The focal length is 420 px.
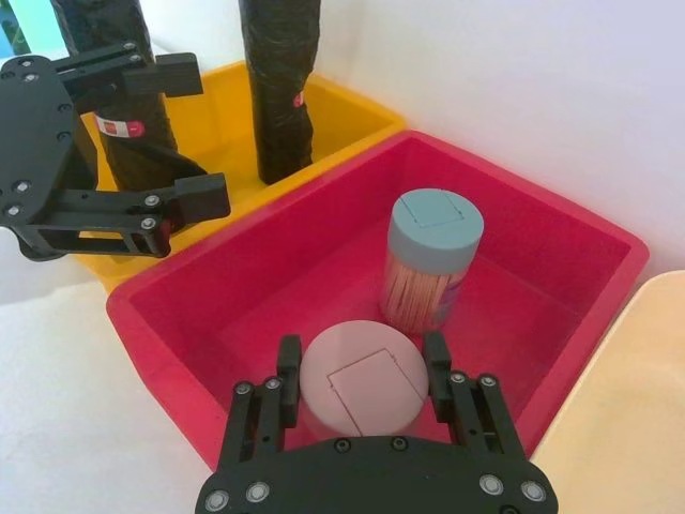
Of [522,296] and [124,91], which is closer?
[124,91]

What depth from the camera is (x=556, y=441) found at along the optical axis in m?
0.22

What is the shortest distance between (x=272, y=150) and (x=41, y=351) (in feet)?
0.67

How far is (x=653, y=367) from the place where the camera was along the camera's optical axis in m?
0.24

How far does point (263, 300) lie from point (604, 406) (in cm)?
20.6

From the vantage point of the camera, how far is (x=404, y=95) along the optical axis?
32.7 cm

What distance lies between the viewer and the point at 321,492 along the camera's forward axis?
0.315 feet

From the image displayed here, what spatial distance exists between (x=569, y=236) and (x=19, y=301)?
34.7 cm

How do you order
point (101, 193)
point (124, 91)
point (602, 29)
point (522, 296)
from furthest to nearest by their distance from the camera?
point (522, 296)
point (602, 29)
point (124, 91)
point (101, 193)

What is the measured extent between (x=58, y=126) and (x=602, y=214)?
11.72 inches

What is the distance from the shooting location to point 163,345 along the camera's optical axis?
0.17 m

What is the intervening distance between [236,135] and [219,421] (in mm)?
289

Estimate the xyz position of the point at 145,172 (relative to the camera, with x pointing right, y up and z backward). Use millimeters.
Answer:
(-126, 53, -265)

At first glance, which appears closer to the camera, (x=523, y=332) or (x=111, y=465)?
(x=111, y=465)

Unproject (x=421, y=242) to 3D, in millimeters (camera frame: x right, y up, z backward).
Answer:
(37, 7, -203)

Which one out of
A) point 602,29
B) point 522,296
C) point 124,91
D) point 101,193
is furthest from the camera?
point 522,296

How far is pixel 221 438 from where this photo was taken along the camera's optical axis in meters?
0.15

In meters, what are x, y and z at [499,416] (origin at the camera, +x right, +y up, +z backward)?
(0.049, -0.050, -0.131)

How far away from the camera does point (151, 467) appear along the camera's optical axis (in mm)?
209

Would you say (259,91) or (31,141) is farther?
(259,91)

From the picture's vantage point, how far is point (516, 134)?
0.28 metres

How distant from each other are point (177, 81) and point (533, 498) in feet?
0.64

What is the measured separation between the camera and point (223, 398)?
0.23 metres
